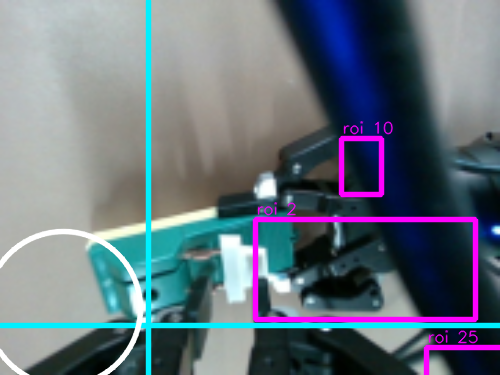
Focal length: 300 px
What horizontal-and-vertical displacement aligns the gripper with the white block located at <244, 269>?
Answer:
7 mm right, 13 mm up.
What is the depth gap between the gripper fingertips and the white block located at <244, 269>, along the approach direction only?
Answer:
About 8 mm.
